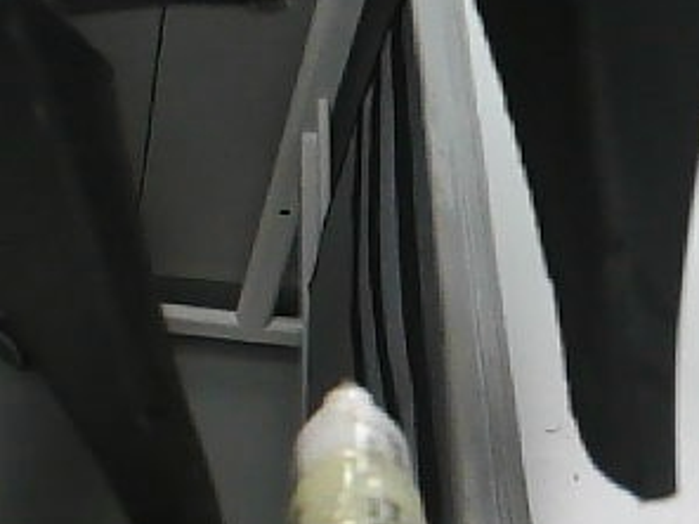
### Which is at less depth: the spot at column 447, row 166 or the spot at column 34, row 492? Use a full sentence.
Out of the spot at column 447, row 166 and the spot at column 34, row 492, closest to the camera is the spot at column 447, row 166.

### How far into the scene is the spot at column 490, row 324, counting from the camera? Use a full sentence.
The distance between the lens and the spot at column 490, row 324 is 0.335 meters.

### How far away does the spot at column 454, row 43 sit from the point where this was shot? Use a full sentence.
Relative to the camera, the spot at column 454, row 43 sits at a depth of 0.408 meters.

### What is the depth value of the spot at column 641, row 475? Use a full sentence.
The spot at column 641, row 475 appears at a camera distance of 0.134 meters.

